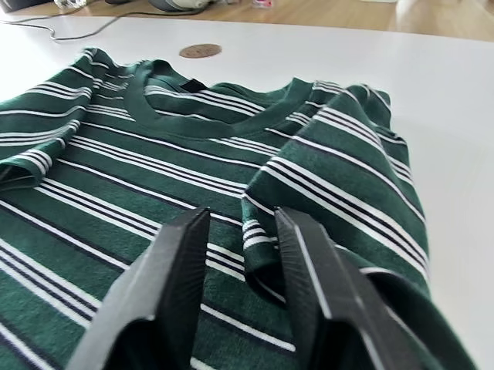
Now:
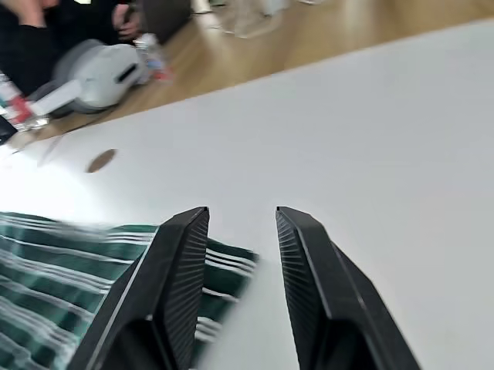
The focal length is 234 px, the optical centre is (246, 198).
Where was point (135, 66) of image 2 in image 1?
out of view
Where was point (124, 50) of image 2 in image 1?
out of view
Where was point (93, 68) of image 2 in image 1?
out of view
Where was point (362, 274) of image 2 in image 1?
on the gripper
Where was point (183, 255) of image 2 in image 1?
on the gripper
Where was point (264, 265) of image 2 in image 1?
out of view
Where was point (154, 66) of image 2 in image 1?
out of view
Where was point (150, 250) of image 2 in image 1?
on the gripper
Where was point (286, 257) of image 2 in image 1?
on the gripper
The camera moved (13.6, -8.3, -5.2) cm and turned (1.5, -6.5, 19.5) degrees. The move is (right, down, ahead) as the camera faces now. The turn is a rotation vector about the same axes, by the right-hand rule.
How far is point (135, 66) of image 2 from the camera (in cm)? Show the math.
Same point in image 1: out of view, so can't triangulate
Depth by eye: about 49.9 cm
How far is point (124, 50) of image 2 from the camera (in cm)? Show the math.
Same point in image 1: out of view, so can't triangulate
Depth by eye: about 48.5 cm
